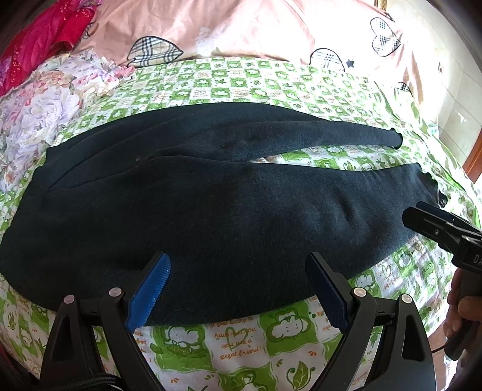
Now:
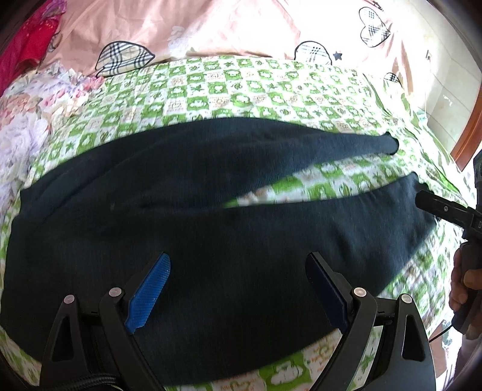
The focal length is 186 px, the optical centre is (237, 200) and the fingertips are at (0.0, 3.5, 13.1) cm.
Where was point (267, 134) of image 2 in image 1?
[280, 119]
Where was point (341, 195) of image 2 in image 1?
[344, 169]
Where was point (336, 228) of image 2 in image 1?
[340, 193]
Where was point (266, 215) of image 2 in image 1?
[275, 172]
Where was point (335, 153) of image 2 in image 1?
[341, 136]
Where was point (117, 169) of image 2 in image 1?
[147, 131]
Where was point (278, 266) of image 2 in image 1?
[285, 212]
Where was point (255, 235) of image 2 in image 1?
[265, 184]
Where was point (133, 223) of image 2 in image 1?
[157, 167]
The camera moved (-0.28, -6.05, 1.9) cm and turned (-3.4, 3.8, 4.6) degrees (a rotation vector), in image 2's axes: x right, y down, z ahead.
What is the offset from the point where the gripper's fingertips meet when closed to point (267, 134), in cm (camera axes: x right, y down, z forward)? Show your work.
In image 1: (280, 119)
Lens distortion: too large to triangulate
Estimated depth: about 25.7 cm
Right of the camera: about 4.4 cm
Down from the camera: about -9.6 cm
Offset = (right, down, depth) - fingertips = (4.4, -9.6, 25.7) - (0.0, 3.5, 13.1) = (4.4, -13.1, 12.6) cm
Between the fingers? no
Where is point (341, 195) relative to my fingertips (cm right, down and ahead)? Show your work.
In image 1: (344, 169)
Lens distortion: too large to triangulate
Estimated depth: about 20.8 cm
Right of the camera: about 13.1 cm
Down from the camera: about -0.6 cm
Offset = (right, down, depth) - fingertips = (13.1, -0.6, 20.8) - (0.0, 3.5, 13.1) = (13.1, -4.1, 7.7) cm
Between the fingers? no
